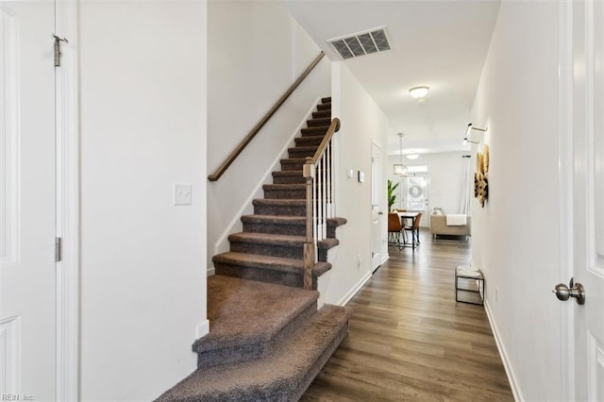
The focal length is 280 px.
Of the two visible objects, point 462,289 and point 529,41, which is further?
point 462,289

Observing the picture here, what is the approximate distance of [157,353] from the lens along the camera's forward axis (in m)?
1.51

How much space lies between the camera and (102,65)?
127 centimetres

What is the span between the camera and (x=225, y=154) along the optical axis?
3.24 meters

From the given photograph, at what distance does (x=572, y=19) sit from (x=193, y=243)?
1987 millimetres

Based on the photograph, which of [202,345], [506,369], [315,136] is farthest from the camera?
[315,136]

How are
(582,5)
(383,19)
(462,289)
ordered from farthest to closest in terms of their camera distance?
(462,289) > (383,19) > (582,5)

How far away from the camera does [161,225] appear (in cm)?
154

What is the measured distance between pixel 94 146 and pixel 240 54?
2748 millimetres

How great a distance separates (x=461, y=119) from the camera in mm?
5672

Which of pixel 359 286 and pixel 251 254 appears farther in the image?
pixel 359 286

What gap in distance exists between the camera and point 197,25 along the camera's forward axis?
174 centimetres

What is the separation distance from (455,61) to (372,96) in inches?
53.3

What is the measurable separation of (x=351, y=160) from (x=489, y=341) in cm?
229

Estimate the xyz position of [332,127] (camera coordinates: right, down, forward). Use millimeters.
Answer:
(336, -802, 3082)

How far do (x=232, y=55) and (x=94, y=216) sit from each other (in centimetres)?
278

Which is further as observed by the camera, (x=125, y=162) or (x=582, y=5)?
(x=125, y=162)

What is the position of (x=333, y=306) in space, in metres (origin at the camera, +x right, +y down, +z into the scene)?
(0.30, 1.00, 2.68)

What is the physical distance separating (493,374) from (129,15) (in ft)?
10.4

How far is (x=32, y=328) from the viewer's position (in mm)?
1053

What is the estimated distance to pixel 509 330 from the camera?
6.68 feet

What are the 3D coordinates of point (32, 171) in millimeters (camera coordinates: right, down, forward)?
(-1012, -112, 1056)

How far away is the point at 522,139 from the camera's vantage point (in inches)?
65.0
